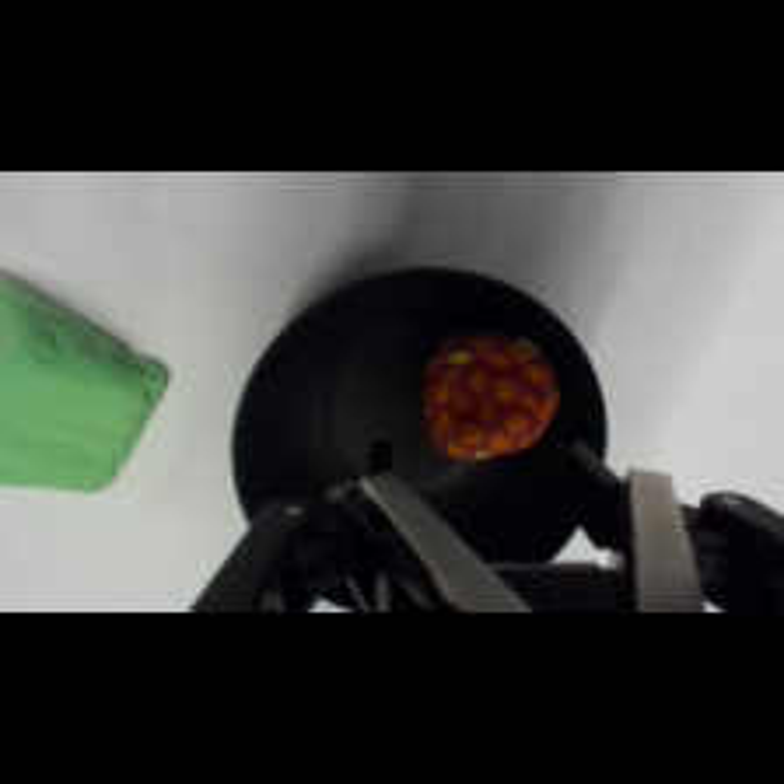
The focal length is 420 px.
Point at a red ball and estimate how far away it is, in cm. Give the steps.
Position in the image: (491, 397)
Edge pixels: (425, 397), (558, 397)
Span in the image = 558 - 425 = 133 px
Actual span ≈ 6.2 cm
Distance from the camera = focal length · actual span / span in the image = 420 · 6.2 / 133 = 19.6 cm
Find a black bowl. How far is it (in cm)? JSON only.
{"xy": [299, 393], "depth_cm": 22.1}
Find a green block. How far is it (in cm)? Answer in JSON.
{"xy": [71, 393], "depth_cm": 19.9}
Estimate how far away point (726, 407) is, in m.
0.27
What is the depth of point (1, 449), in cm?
19.5
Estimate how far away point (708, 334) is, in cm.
25.9
